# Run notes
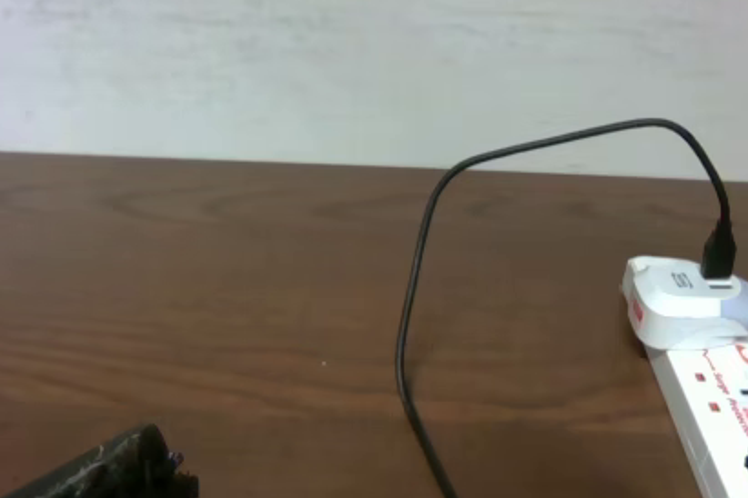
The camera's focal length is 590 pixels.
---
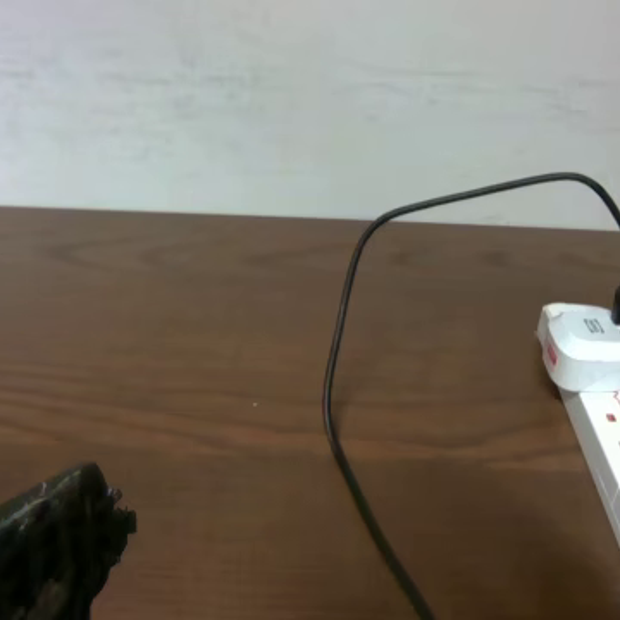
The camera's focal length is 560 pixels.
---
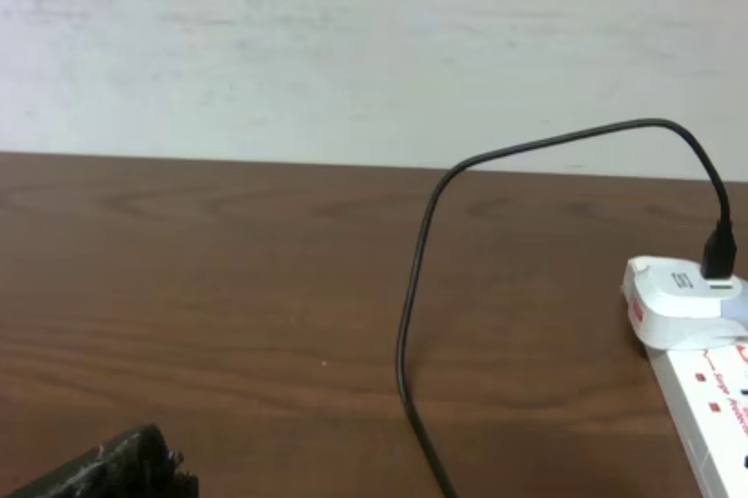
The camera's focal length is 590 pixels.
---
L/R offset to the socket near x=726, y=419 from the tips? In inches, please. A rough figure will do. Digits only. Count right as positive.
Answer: 5
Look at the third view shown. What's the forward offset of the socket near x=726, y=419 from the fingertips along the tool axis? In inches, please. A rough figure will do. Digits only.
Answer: 6
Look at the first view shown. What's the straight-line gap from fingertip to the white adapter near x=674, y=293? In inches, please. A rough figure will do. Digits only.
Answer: 10
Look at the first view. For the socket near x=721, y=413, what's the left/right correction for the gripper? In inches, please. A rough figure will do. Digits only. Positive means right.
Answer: 5
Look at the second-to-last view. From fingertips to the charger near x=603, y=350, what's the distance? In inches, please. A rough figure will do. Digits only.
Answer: 10
